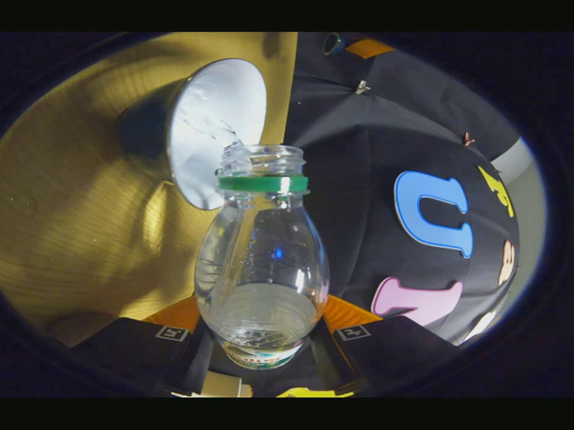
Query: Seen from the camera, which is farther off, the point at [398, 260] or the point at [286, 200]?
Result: point at [398, 260]
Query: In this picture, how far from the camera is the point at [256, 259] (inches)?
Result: 3.0
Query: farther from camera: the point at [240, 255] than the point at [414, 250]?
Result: no
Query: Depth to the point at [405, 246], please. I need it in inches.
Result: 17.8
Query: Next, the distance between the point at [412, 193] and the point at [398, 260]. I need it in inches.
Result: 9.9
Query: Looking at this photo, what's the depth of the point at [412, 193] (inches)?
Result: 20.8
